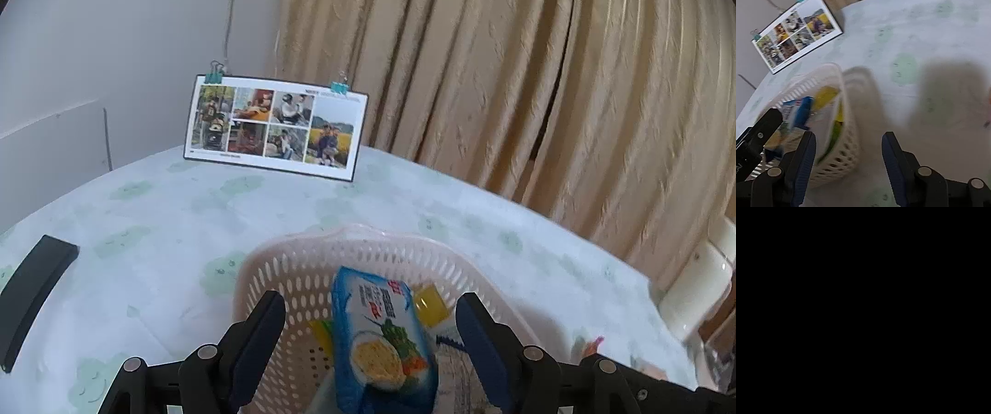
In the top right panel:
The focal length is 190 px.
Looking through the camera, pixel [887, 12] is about 40 centimetres away.
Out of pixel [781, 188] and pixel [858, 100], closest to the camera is pixel [781, 188].
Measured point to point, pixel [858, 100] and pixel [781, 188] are 21 centimetres apart.
